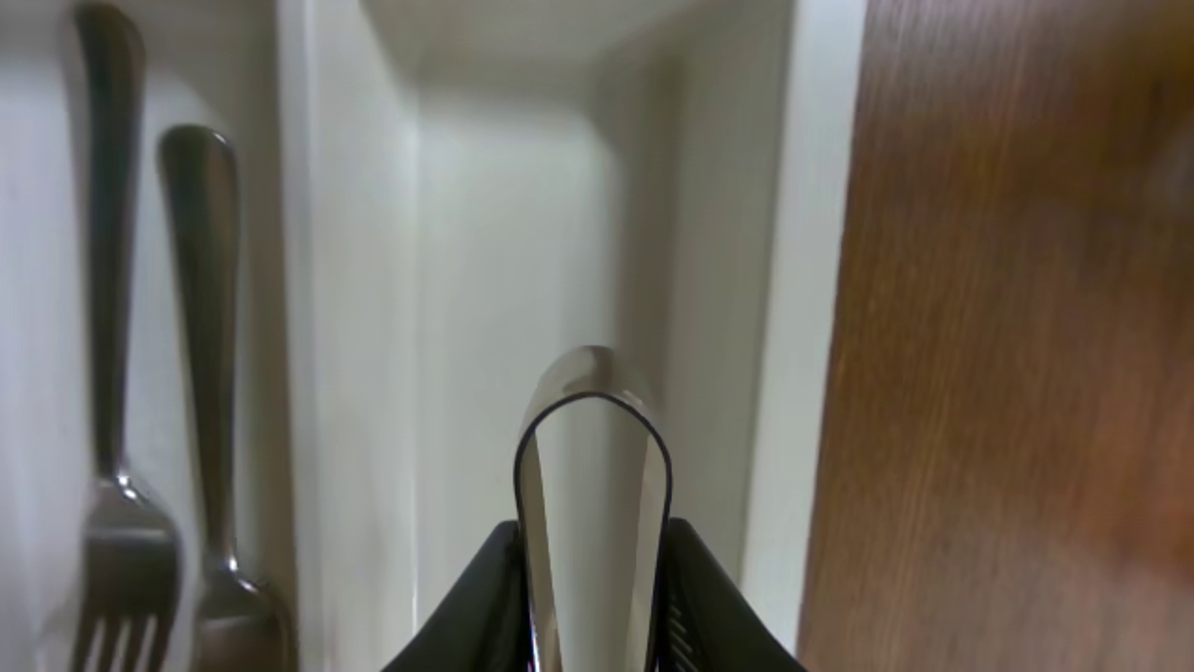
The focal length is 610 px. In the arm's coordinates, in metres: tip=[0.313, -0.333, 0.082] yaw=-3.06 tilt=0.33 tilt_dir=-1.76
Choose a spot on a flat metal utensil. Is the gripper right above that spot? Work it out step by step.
Flat metal utensil: at (588, 495)
Spot straight below the gripper: (570, 416)
Gap right in the picture ≈ 0.006 m
Gap up in the picture ≈ -0.026 m
Picture right, in the arm's axes = (cos(yaw), sin(yaw)) = (cos(-3.06), sin(-3.06)) = (-0.997, -0.082)
Picture up, in the arm's axes = (-sin(yaw), cos(yaw)) = (0.082, -0.997)
Move = gap right · picture right + gap up · picture up = 0.006 · (-0.997, -0.082) + (-0.026) · (0.082, -0.997) = (-0.008, 0.025) m
Target = tip + move = (0.313, -0.333) + (-0.008, 0.025) = (0.305, -0.308) m
Distance to move = √((-0.008)² + 0.025²) = 0.026 m
Lined up (within 0.02 m)? 0.026 ≥ 0.02, so no
